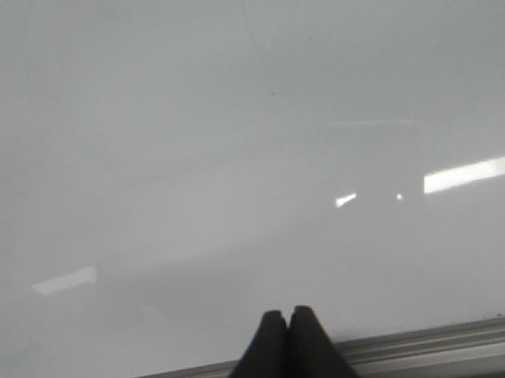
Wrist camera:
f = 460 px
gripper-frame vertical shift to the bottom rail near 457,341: Down: 1.0 inches
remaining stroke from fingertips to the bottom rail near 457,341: 1.4 inches
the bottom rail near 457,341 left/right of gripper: Right
